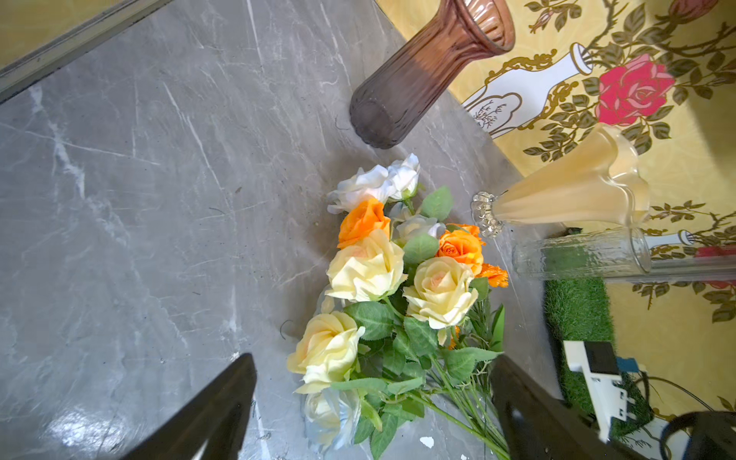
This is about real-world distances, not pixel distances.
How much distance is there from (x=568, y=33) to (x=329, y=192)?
0.493 meters

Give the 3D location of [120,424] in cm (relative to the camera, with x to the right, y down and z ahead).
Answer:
(-20.8, 15.8, 21.4)

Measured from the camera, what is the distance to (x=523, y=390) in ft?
0.244

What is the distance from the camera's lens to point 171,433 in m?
0.063

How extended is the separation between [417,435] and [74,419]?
35.7 cm

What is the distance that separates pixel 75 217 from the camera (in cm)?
22.7

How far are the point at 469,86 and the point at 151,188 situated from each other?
60.9 centimetres

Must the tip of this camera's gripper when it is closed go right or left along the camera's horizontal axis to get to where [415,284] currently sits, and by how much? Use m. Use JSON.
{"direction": "right", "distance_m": 0.050}

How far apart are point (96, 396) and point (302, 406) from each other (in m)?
0.177

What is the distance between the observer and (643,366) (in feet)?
2.230

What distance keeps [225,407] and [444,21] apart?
32.3 centimetres

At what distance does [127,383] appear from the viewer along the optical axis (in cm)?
22.1

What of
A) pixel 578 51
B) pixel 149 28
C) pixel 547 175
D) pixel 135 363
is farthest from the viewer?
pixel 578 51

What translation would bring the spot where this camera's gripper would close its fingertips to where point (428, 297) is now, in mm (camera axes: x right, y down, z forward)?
(60, 20, 167)

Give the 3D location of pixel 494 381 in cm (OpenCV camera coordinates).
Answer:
(4.3, 5.1, 8.9)

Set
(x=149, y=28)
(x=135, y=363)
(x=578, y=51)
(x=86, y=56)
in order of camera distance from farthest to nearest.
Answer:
(x=578, y=51), (x=149, y=28), (x=86, y=56), (x=135, y=363)

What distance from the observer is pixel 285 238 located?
0.318m

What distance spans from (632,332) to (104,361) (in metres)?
1.119

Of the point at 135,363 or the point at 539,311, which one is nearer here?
the point at 135,363

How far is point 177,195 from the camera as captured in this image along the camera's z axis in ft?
0.882

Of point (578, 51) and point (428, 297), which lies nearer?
point (428, 297)

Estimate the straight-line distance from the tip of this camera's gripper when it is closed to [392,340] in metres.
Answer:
0.196

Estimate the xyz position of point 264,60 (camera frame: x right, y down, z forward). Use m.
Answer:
(-0.146, -0.210, 0.354)

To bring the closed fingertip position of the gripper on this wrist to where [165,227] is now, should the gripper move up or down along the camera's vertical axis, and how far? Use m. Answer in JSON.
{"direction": "up", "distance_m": 0.046}

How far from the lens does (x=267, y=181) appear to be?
0.321 m

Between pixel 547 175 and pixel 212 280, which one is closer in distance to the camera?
pixel 212 280

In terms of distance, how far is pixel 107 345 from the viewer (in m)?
0.220
